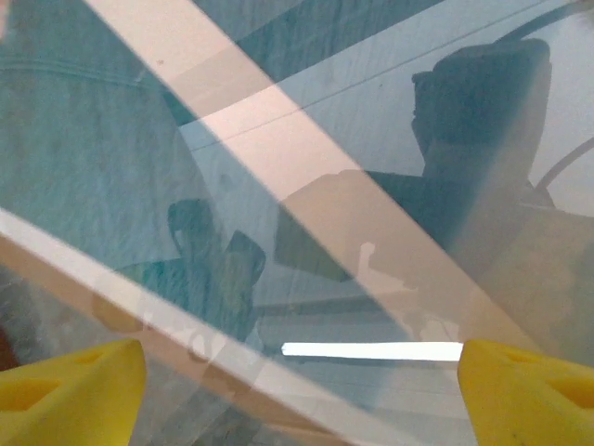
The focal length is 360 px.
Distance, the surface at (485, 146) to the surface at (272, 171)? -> 2.3 in
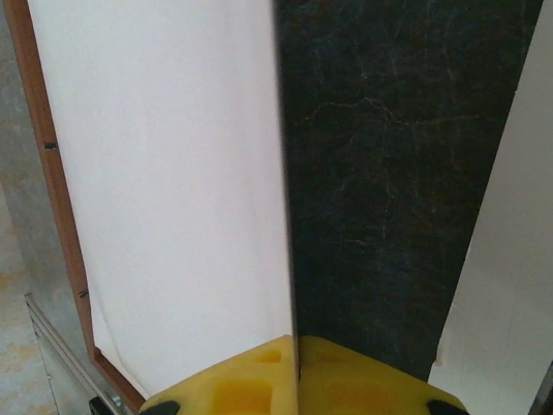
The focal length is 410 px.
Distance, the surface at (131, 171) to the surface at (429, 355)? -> 7.2 in
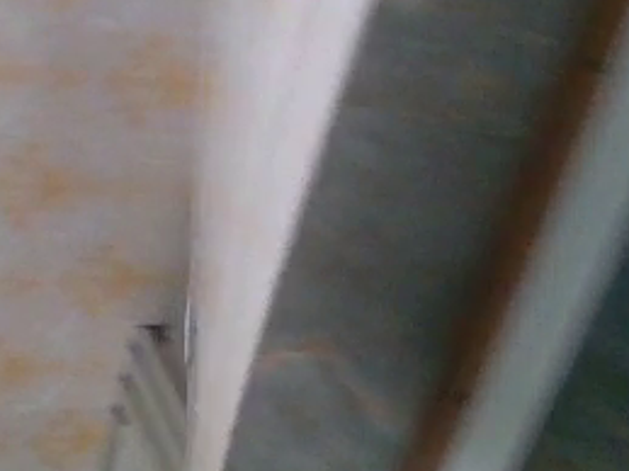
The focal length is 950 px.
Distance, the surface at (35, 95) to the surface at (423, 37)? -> 9.3 in
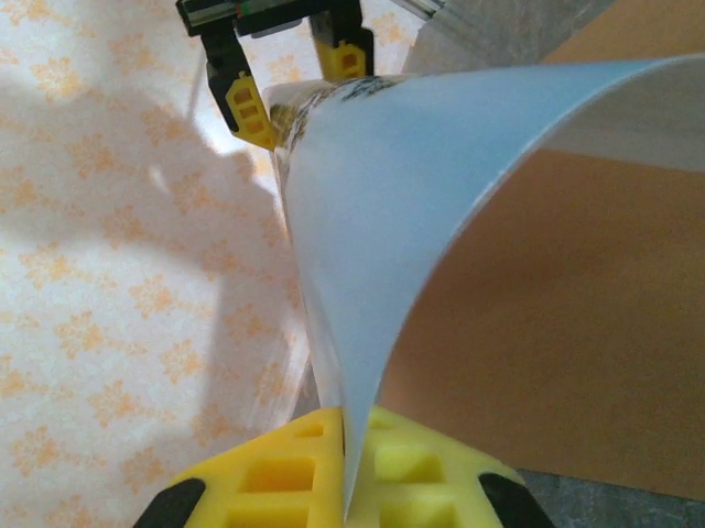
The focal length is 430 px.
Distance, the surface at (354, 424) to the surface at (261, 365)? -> 22.3 in
